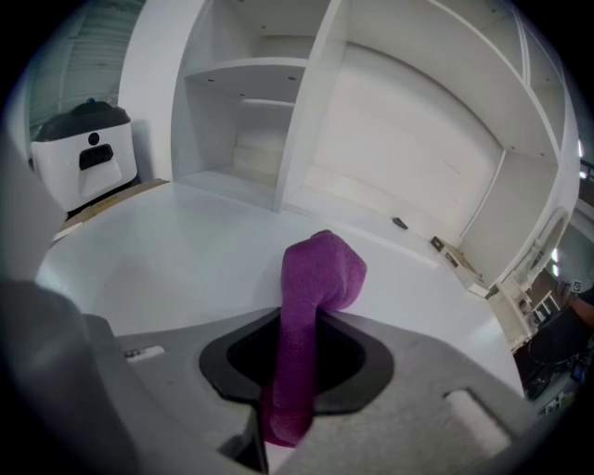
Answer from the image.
- point (321, 223) camera depth: 0.27 m
- farther item, point (349, 199) vs the cloth seen at (320, 268): point (349, 199)
- farther from lens, point (302, 238) or point (308, 301): point (302, 238)
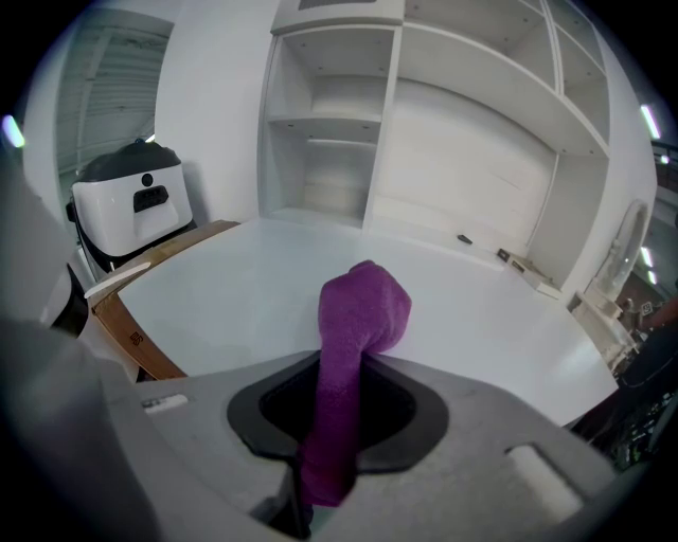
- the cloth seen at (363, 307) camera depth: 0.11 m
- farther item, point (459, 188) vs the tabletop seen at (244, 275): point (459, 188)
- farther from lens, point (308, 144) or point (324, 411): point (308, 144)
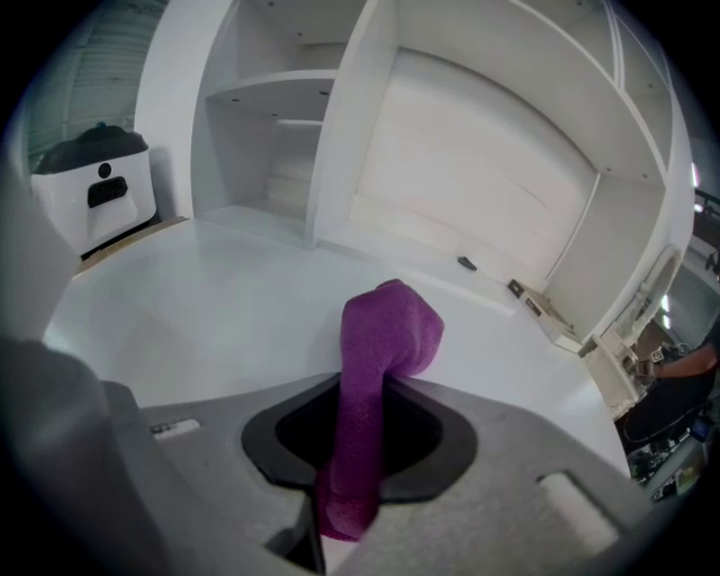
- the cloth seen at (383, 339) camera depth: 0.10 m
- farther item, point (221, 204) vs point (441, 201): point (441, 201)
- farther from lens, point (233, 312) or point (495, 241): point (495, 241)
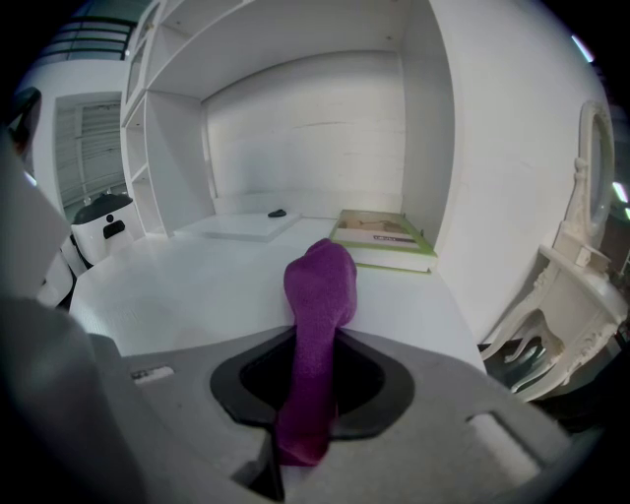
- the flat white tray seen at (244, 225) camera depth: 0.36 m
- farther item, the small dark knob seen at (278, 214) vs the cloth seen at (317, 326): the small dark knob
- farther from lens, point (213, 176) or point (358, 238): point (213, 176)
